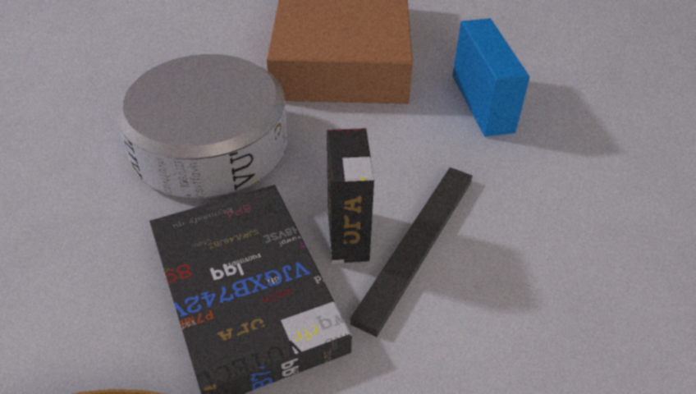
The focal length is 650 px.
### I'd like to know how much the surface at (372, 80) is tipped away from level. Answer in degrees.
~90 degrees

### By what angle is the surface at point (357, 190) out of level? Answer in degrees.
~90 degrees

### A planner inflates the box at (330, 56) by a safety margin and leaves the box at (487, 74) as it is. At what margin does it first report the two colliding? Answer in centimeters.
~3 cm

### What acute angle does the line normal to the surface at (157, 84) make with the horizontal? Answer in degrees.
~90 degrees

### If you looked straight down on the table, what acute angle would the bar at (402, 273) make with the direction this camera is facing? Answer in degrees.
~28 degrees

